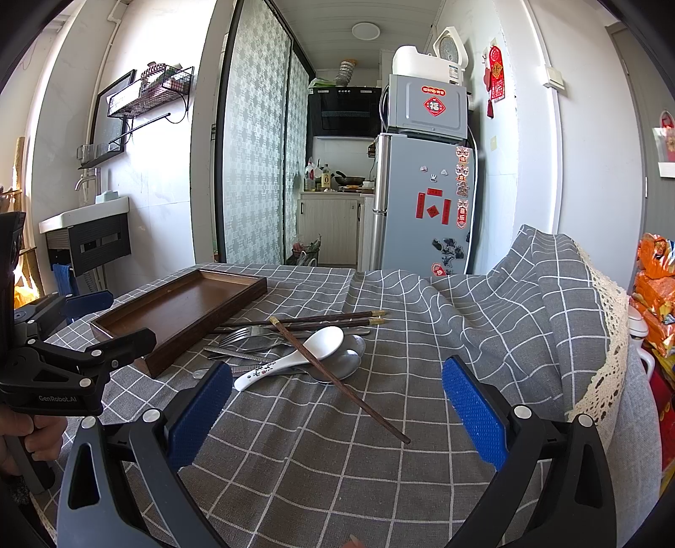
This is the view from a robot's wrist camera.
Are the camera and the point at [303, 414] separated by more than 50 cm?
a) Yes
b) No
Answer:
b)
